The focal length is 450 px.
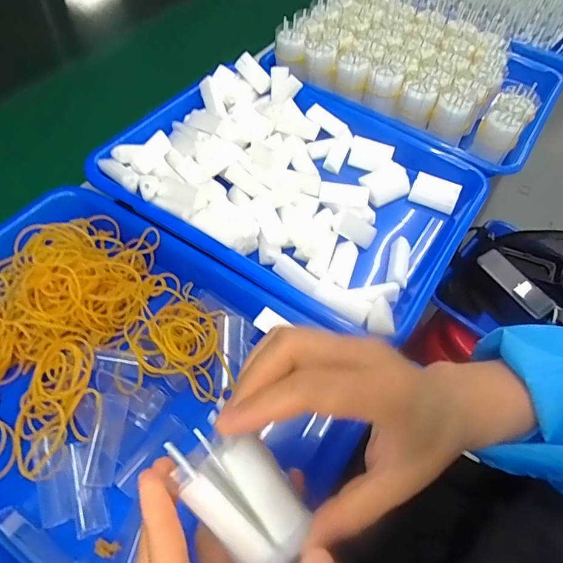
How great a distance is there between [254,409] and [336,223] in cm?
23.4

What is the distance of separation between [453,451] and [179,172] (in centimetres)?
32.8

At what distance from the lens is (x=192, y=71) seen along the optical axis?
1.40 meters

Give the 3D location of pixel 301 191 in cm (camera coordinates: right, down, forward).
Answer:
(1.9, -8.6, 43.4)

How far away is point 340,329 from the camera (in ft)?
1.15

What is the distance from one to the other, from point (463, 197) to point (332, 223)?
152mm

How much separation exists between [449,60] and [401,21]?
3.78 inches

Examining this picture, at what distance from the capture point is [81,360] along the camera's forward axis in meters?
0.32

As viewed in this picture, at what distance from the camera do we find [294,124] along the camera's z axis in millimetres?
489

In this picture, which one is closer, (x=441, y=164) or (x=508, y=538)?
(x=508, y=538)

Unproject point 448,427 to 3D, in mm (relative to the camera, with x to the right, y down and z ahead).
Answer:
(86, 75, 233)

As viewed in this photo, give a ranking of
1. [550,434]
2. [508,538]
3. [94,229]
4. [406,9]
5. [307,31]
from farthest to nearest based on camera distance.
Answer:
1. [406,9]
2. [307,31]
3. [94,229]
4. [550,434]
5. [508,538]

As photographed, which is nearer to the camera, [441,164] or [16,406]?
[16,406]

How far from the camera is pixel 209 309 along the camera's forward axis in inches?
14.64

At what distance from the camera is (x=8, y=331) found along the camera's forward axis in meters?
0.33

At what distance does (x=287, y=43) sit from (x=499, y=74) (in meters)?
0.24

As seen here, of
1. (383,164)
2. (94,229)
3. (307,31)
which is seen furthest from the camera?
(307,31)

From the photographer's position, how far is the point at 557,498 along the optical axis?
0.23 meters

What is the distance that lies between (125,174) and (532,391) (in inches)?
14.15

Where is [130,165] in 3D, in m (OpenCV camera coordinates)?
(-0.144, -0.111, 0.431)

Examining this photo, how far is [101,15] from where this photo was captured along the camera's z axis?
1.25m

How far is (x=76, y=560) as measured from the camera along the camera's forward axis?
26.7 centimetres

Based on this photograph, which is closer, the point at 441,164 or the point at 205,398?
the point at 205,398
